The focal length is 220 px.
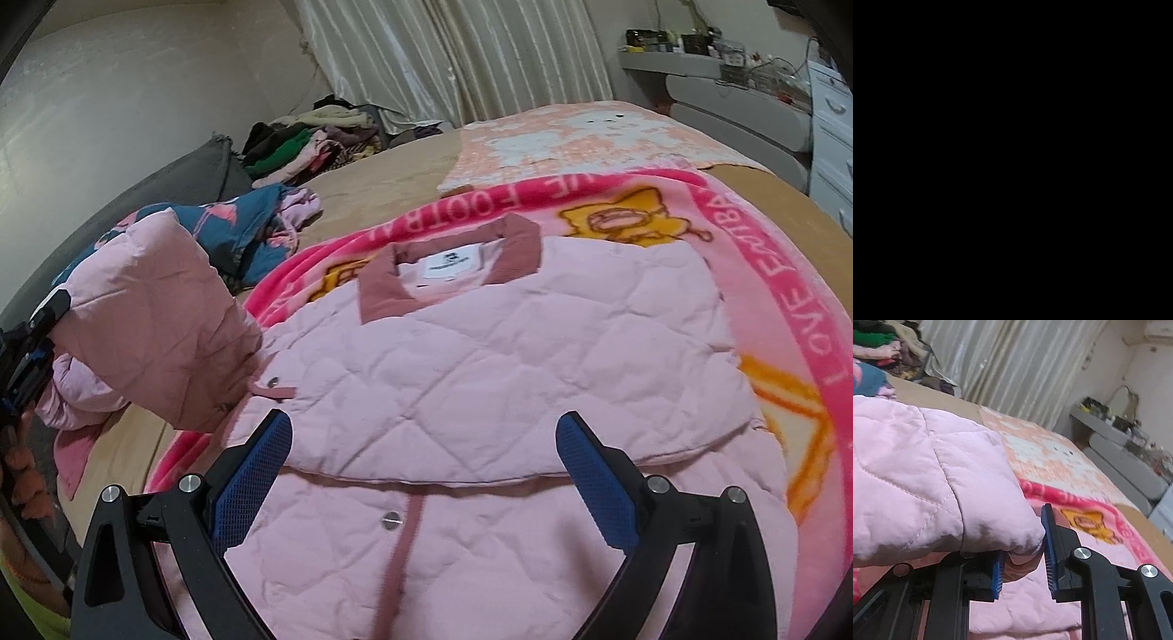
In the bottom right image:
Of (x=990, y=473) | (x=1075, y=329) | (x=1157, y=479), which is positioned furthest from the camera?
(x=1075, y=329)

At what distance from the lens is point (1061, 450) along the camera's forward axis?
1340mm

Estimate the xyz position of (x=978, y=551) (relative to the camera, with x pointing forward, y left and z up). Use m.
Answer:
(0.080, 0.013, -0.028)

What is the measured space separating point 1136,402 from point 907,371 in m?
2.62

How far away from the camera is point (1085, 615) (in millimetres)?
55

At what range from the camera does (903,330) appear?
1.54 m

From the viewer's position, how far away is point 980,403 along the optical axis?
2.53 meters

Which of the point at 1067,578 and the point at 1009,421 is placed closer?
the point at 1067,578

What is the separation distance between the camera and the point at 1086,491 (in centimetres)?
89.2

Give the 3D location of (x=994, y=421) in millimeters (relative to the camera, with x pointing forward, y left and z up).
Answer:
(1335, 113, 363)

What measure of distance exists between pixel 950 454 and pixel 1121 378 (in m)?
3.25

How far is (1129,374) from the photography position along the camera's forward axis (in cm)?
243.2

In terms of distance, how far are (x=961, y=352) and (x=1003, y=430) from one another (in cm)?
163.9

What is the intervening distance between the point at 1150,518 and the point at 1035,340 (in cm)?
229.5

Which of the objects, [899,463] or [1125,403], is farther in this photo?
[1125,403]

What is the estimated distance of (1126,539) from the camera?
2.119 ft

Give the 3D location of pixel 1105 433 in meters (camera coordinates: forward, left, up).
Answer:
(2.189, -1.003, 0.493)

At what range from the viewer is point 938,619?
0.05 meters

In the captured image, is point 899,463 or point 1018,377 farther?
point 1018,377

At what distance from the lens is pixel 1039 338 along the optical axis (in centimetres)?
223.6

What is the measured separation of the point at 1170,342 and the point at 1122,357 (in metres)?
0.86

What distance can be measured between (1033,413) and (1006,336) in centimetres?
107.3

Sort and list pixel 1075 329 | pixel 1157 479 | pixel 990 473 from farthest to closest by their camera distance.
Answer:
pixel 1075 329, pixel 1157 479, pixel 990 473
